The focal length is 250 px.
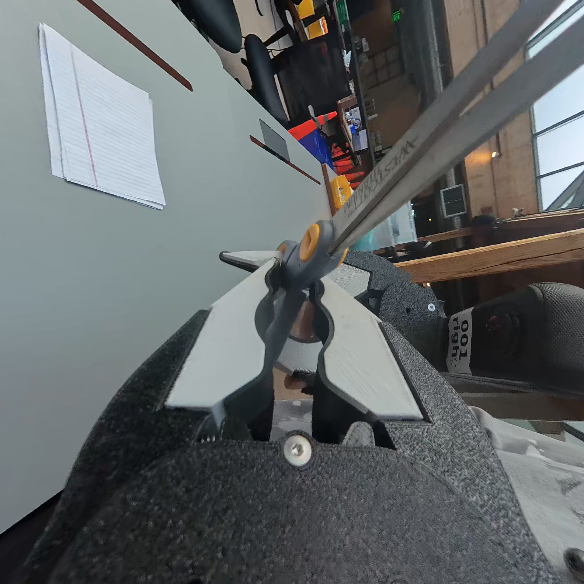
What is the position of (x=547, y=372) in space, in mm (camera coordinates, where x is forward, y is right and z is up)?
(93, 97, -31)

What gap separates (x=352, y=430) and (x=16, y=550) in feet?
1.146

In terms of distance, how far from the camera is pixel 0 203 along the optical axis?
0.237 m

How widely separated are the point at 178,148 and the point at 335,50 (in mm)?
2282

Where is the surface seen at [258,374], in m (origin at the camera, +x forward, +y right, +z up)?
(0.072, -0.010, -0.024)

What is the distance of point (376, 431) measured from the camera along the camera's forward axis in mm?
62

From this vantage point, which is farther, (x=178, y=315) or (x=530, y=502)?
(x=178, y=315)

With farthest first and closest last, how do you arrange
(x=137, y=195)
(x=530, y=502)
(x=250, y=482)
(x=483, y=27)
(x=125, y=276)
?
(x=483, y=27)
(x=137, y=195)
(x=125, y=276)
(x=530, y=502)
(x=250, y=482)

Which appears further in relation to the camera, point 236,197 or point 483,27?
point 483,27

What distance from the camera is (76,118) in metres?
0.310

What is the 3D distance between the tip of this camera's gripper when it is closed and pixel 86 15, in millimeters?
507

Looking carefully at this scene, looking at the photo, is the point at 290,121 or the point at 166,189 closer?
the point at 166,189

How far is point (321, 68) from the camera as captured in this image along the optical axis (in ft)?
6.546

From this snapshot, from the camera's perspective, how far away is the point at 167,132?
1.467ft

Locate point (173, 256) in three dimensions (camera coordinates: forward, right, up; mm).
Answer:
(416, -202, 60)

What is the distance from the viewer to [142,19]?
435 millimetres

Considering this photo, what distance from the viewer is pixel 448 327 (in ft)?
0.556

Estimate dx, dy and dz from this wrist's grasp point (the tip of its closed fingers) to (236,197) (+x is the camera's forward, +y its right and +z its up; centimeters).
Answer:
(47.9, -14.3, 22.9)

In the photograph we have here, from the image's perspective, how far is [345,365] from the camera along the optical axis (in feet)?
0.247

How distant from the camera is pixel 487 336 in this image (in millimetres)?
128

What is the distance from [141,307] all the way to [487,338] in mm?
386

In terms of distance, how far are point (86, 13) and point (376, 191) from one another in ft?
1.795

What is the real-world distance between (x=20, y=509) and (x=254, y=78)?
7.317 ft

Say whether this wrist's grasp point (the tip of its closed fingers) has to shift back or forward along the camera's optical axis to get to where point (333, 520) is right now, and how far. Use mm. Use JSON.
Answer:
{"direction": "back", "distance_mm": 110}

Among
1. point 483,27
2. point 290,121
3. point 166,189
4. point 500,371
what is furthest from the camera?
point 483,27

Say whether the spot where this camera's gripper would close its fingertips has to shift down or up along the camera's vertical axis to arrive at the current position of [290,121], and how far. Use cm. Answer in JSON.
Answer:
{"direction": "up", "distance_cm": 143.2}

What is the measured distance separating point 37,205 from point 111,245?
7.7cm
